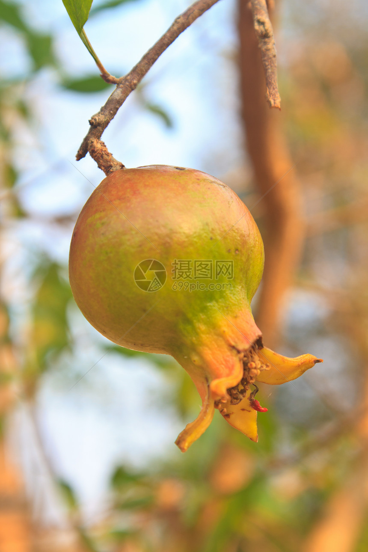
the unripe pomegranate depth estimate:
22.2cm
estimated depth of the spot at pixel (207, 260):
22.3cm
depth at the spot at pixel (146, 198):
22.0cm
Euclidean the spot at pixel (168, 185)–the unripe pomegranate @ (179, 284):
3.4cm
